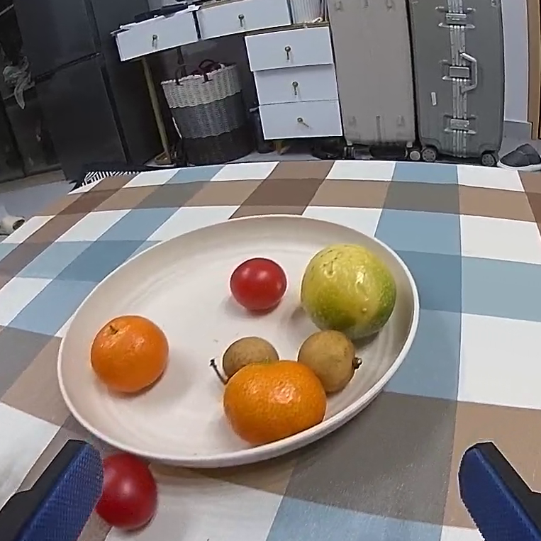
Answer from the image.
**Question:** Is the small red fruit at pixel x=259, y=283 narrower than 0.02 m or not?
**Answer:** nope

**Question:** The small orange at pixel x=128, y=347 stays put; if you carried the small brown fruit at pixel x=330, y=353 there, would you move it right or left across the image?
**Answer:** left

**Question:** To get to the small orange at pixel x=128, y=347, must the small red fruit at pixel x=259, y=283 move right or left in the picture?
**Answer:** left

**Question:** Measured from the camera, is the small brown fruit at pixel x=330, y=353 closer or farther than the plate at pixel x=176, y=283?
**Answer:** closer

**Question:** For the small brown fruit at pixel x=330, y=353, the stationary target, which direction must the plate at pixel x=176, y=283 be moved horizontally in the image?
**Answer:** right

